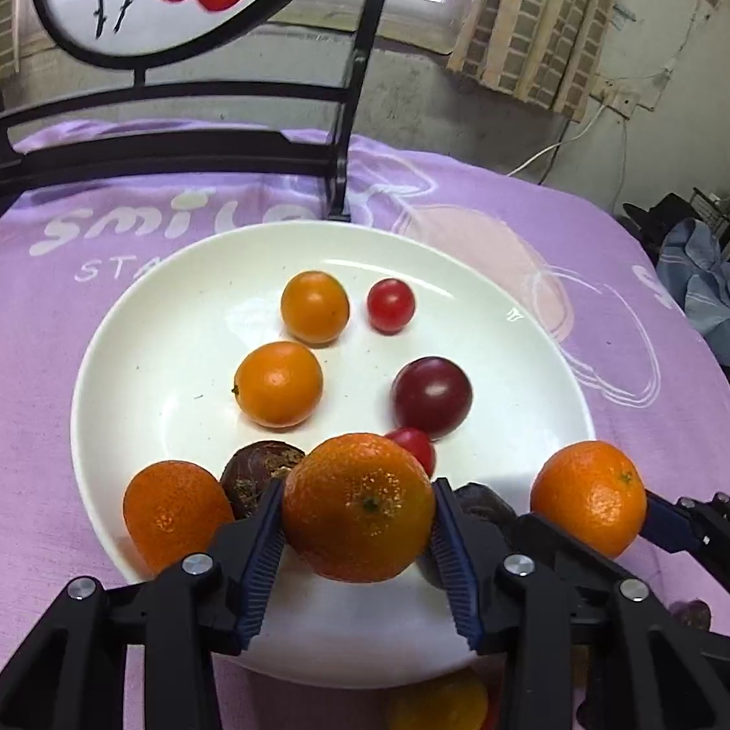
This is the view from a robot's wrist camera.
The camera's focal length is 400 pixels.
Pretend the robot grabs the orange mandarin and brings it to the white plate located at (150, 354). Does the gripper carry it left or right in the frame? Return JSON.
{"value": "left"}
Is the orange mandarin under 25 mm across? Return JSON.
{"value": false}
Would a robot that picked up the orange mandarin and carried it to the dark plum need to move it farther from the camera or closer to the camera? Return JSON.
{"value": "farther"}
